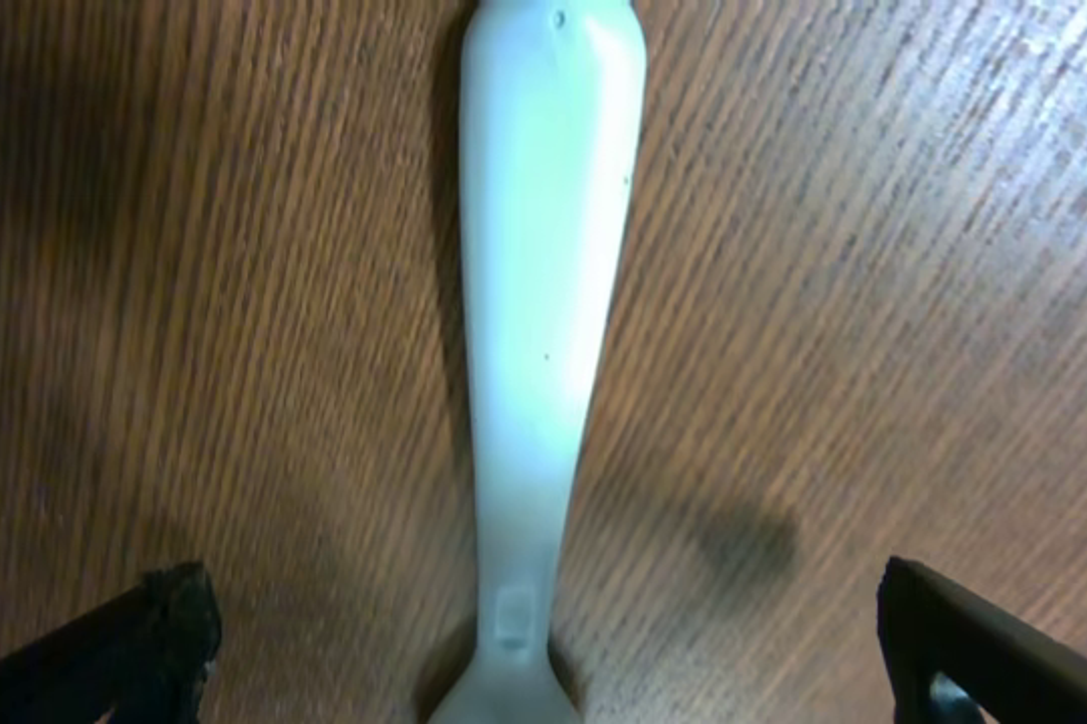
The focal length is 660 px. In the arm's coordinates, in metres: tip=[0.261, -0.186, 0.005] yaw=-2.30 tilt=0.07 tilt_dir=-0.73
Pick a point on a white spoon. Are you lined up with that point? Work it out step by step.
White spoon: at (552, 61)
Going straight down, the gripper lands at: (530, 553)
Error right in the picture ≈ 0.003 m
Error up in the picture ≈ 0.072 m
Picture right, in the arm's axes = (cos(yaw), sin(yaw)) = (cos(-2.30), sin(-2.30)) = (-0.666, -0.746)
Picture up, in the arm's axes = (-sin(yaw), cos(yaw)) = (0.746, -0.666)
Move = error right · picture right + error up · picture up = 0.003 · (-0.666, -0.746) + 0.072 · (0.746, -0.666) = (0.052, -0.050) m
Target = tip + move = (0.261, -0.186) + (0.052, -0.050) = (0.313, -0.236) m
Length of the move = √(0.052² + (-0.050)²) = 0.072 m
Lined up (within 0.02 m)? 0.072 ≥ 0.02, so no
